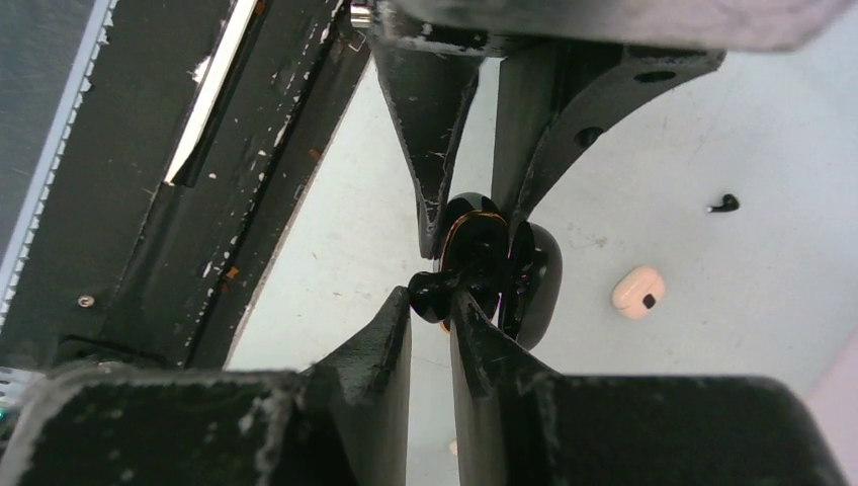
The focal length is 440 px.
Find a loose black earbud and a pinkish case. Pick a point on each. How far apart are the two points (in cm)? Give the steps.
Loose black earbud: pixel (725, 207), depth ≈ 44.2 cm
Pinkish case: pixel (639, 292), depth ≈ 42.5 cm
Difference across the image ≈ 12.9 cm
Depth difference = 44.2 − 42.5 = 1.7 cm
Distance = √(difference across the image² + depth difference²) = √(12.9² + 1.7²) = 13.0 cm
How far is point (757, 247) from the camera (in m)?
0.479
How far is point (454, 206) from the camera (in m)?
0.158
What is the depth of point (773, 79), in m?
0.415
